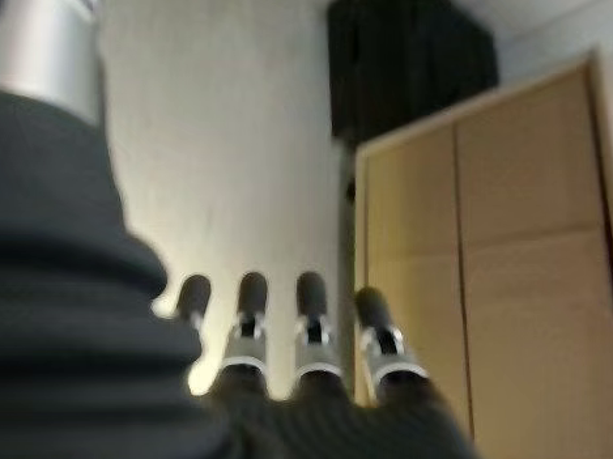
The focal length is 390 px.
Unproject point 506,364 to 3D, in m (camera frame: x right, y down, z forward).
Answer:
(0.172, 0.118, 0.359)

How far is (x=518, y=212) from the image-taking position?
0.388m

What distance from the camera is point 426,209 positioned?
44.6 centimetres

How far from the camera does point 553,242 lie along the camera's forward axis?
0.365 metres

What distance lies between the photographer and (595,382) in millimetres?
320

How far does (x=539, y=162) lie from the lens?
389 mm

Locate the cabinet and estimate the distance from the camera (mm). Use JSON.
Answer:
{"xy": [519, 287], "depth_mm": 370}

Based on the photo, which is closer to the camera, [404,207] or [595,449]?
[595,449]

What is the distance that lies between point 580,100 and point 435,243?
0.167 meters

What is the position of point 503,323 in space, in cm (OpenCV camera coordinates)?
(17.3, 8.5, 37.0)

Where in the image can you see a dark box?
(414, 45)

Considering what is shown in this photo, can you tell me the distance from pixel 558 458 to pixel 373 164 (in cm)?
34.1

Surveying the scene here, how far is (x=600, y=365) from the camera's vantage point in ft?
1.054

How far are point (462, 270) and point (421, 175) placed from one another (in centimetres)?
11.7

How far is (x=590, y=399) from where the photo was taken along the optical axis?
0.318m

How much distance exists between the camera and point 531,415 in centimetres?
33.6

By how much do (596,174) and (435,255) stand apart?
0.141 metres
